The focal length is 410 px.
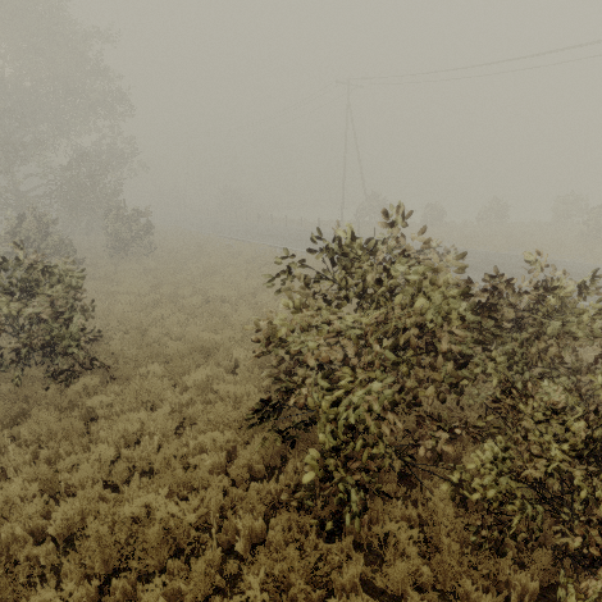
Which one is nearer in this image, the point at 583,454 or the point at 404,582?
the point at 583,454

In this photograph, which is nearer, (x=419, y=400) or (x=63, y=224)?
(x=419, y=400)

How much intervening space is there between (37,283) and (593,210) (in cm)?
2874

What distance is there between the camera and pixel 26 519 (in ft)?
16.4

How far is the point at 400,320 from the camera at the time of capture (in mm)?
4947

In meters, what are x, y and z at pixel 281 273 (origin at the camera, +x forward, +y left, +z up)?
(5.48, 0.26, 0.35)

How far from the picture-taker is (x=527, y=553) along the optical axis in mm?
4597

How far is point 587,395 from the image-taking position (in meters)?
5.97

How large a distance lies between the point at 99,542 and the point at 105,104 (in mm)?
31546

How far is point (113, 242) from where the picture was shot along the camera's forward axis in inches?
940

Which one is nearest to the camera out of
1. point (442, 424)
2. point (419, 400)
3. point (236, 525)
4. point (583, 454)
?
point (583, 454)

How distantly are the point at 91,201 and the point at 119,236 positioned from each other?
7.81 metres

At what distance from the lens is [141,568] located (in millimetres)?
4196

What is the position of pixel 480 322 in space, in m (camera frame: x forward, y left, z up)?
(5.63, -2.51, -0.31)

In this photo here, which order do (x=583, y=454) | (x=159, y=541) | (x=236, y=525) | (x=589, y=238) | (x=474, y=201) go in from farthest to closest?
1. (x=474, y=201)
2. (x=589, y=238)
3. (x=236, y=525)
4. (x=159, y=541)
5. (x=583, y=454)

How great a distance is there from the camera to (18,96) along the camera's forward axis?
29150mm

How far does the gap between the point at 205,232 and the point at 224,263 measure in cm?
1622

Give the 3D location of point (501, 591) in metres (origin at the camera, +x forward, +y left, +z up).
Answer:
(4.13, -2.17, -3.13)

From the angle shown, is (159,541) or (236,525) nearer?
(159,541)

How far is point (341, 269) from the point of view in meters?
5.85

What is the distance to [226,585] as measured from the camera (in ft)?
14.3

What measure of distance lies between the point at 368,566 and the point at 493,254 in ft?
66.3
